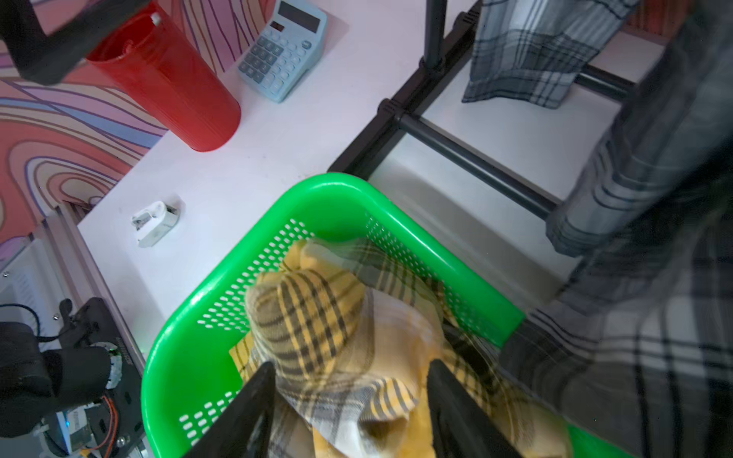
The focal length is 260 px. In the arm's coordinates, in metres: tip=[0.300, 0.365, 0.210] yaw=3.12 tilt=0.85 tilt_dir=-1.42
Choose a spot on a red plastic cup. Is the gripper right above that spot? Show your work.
Red plastic cup: pixel (146, 56)
Where the gripper would land: (380, 363)
Offset right in the picture ≈ -0.252 m
Offset up in the picture ≈ 0.282 m
Picture right, in the arm's axes = (cos(yaw), sin(yaw)) = (cos(3.12), sin(3.12)) = (-1.000, 0.022)
Picture up, in the arm's axes = (-sin(yaw), cos(yaw)) = (-0.022, -1.000)
Move = offset right · picture right + offset up · picture up = -0.252 · (-1.000, 0.022) + 0.282 · (-0.022, -1.000) = (0.246, -0.288) m
Goal = tip + move = (0.300, 0.365) + (0.246, -0.288) = (0.546, 0.077) m
Length of the move = √(0.246² + (-0.288)²) = 0.379 m
Lined up (within 0.02 m)? 0.379 ≥ 0.02, so no
